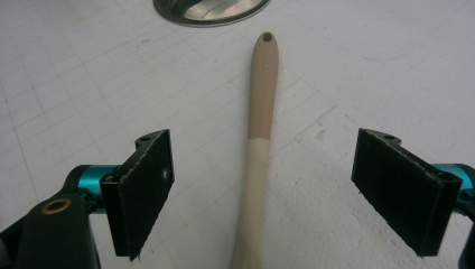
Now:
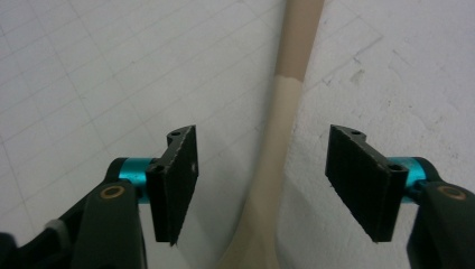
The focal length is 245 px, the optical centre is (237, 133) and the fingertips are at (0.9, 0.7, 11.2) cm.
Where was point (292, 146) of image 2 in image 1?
[274, 191]
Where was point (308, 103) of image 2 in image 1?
[285, 157]
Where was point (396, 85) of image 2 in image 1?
[349, 140]
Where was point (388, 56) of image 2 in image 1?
[342, 119]
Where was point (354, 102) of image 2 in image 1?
[320, 154]
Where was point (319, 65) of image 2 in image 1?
[291, 128]
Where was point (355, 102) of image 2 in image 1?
[321, 154]
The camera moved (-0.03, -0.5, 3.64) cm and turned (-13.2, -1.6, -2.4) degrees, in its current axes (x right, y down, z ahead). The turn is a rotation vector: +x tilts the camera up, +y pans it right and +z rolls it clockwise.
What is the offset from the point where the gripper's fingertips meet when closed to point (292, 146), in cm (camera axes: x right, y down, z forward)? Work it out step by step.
Same point in image 1: (274, 191)
Lens distortion: small
With the camera's turn undone = (274, 191) rotated by (13.2, 1.6, 2.4) degrees = (279, 135)
Parallax in x = 279 - 292 = -13 px
Pixels from centre = 279 - 237 = 42 px
Depth = (focal length * move right - pixels from centre * move ahead) / parallax = (245 * (-0.03) - 42 * 3.64) / (-13) = (-7.35 - 152.88) / (-13) = -160.23 / (-13) = 12.3 cm
Right of the camera = (x - centre x) * depth / focal length = (292 - 237) * 12.3 / 245 = 2.8 cm
Down from the camera = (y - centre y) * depth / focal length = (146 - 133) * 12.3 / 245 = 0.7 cm
From the fingertips = (right, down, depth) - fingertips = (2.8, 0.7, 12.3) - (0.9, 0.7, 11.2) = (1.9, 0.0, 1.1) cm
Between the fingers? maybe
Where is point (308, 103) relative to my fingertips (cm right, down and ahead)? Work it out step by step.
Same point in image 1: (285, 157)
Lens distortion: small
With the camera's turn undone = (285, 157) rotated by (13.2, 1.6, 2.4) degrees = (292, 102)
Parallax in x = 292 - 308 = -16 px
Pixels from centre = 292 - 237 = 55 px
Depth = (focal length * move right - pixels from centre * move ahead) / parallax = (245 * (-0.03) - 55 * 3.64) / (-16) = (-7.35 - 200.2) / (-16) = -207.55 / (-16) = 13.0 cm
Right of the camera = (x - centre x) * depth / focal length = (308 - 237) * 13.0 / 245 = 3.8 cm
Down from the camera = (y - centre y) * depth / focal length = (103 - 133) * 13.0 / 245 = -1.6 cm
From the fingertips = (right, down, depth) - fingertips = (3.8, -1.6, 13.0) - (0.9, 0.7, 11.2) = (2.9, -2.3, 1.8) cm
Between the fingers? no
